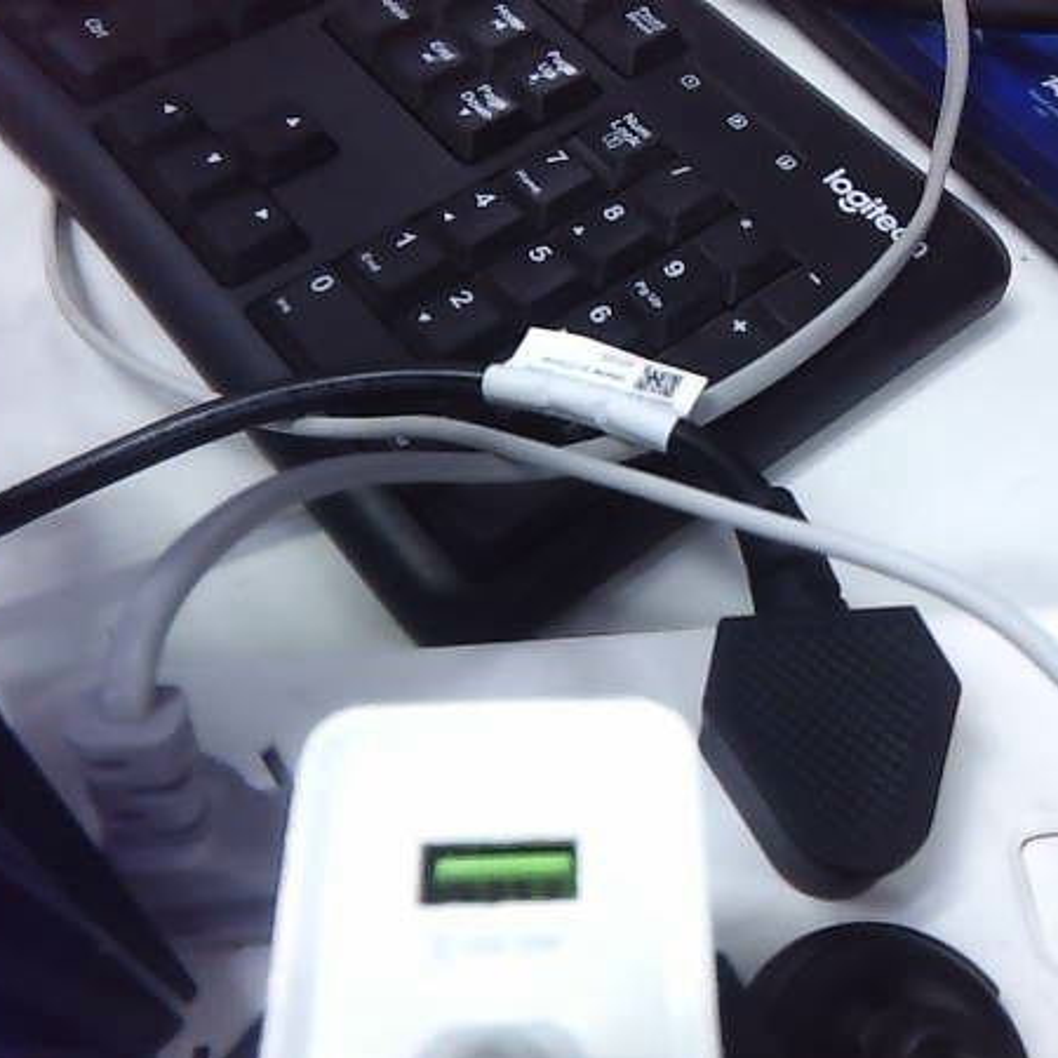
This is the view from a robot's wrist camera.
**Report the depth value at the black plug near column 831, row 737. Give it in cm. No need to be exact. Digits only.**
14

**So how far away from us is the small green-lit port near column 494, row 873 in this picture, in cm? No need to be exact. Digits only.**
8

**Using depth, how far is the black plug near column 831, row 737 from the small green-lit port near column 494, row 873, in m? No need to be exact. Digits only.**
0.07

